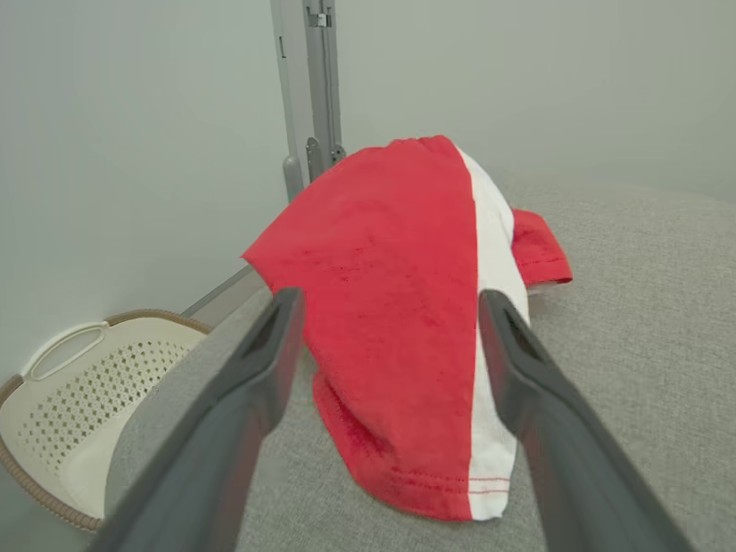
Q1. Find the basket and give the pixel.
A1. [86, 392]

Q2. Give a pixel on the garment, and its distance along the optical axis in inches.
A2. [399, 311], 9 inches

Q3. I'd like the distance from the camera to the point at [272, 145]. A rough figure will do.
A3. About 33 inches

